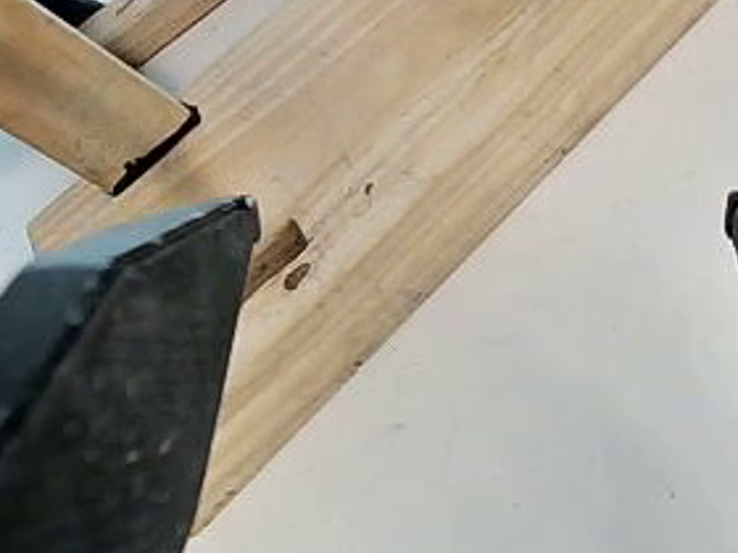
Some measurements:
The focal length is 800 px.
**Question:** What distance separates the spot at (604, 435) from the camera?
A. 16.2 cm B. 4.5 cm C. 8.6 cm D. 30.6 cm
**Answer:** A.

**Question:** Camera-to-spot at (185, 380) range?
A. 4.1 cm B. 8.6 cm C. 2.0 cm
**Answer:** B.

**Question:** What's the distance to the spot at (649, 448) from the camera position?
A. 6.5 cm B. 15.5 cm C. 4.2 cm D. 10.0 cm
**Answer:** B.

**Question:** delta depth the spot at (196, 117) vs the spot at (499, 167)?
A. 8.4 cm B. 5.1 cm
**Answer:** A.

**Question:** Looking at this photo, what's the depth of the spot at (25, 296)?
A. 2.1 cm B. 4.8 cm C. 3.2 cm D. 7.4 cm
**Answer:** D.

